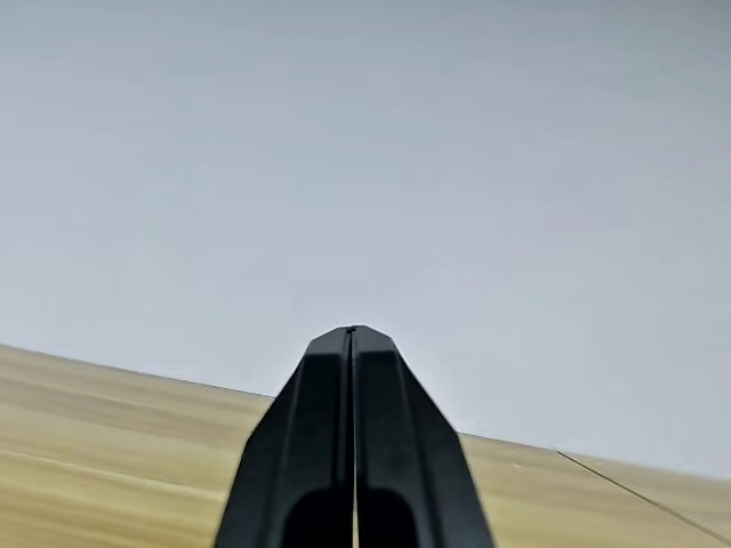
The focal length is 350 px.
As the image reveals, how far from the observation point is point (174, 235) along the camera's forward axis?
1.730ft

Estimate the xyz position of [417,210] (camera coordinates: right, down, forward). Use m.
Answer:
(0.081, -0.126, 0.521)

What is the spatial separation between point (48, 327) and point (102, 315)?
95 mm

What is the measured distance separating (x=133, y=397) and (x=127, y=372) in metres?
0.10

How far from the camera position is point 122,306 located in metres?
0.55

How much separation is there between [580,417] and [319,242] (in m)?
0.51

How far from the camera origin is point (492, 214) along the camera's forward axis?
527 mm

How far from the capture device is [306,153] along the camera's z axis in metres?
0.51

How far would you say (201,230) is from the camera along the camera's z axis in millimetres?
524

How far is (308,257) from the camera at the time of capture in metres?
0.53

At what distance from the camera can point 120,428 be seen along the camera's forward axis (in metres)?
0.39

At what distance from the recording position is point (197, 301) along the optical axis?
0.54 meters

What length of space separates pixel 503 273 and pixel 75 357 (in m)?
0.70

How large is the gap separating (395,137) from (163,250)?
1.273 feet

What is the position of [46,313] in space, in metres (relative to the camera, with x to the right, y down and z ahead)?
(-0.510, 0.031, 0.554)

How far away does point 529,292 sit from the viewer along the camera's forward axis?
1.778 feet

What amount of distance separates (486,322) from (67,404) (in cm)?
57.5

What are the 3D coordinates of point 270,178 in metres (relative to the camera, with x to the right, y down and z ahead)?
(-0.139, -0.171, 0.513)
